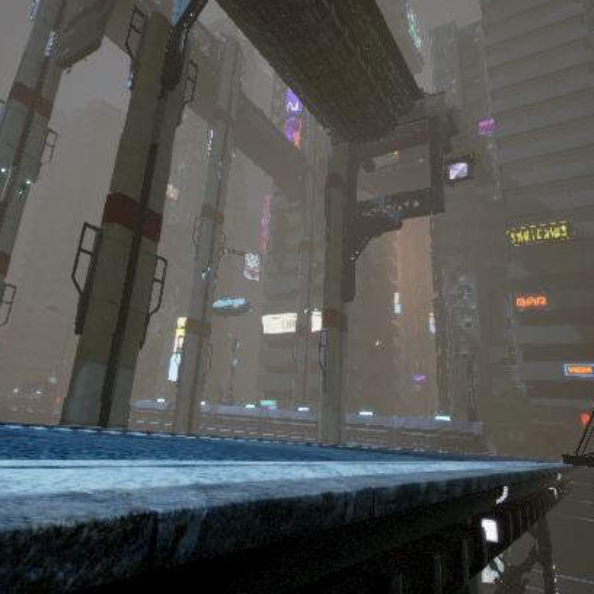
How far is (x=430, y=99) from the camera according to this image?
31395mm

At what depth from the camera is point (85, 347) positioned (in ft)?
43.9

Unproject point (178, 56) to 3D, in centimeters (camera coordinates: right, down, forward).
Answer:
(-447, -907, 1641)

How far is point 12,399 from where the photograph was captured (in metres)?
63.5

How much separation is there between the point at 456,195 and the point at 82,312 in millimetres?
45511

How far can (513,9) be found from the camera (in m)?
51.6

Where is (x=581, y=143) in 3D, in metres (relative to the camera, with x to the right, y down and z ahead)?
(25.86, -14.32, 44.81)

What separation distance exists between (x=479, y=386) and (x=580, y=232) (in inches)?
633

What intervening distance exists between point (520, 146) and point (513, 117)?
383 centimetres

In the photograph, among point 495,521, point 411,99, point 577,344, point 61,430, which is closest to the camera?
point 61,430

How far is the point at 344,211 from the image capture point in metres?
30.2

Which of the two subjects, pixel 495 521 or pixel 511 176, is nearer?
pixel 495 521

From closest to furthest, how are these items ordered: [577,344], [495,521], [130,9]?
1. [495,521]
2. [130,9]
3. [577,344]

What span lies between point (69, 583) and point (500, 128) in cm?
5537

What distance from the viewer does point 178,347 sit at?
3159cm

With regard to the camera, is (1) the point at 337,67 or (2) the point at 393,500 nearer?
(2) the point at 393,500

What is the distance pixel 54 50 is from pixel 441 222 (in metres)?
39.6

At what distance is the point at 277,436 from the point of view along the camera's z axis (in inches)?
1630

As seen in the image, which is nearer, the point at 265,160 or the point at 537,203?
the point at 537,203

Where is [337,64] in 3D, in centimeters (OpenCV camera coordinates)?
(175, -1050, 2046)

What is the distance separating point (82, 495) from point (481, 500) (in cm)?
744

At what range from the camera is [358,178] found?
50516 millimetres

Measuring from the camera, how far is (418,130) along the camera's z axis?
32.7 metres
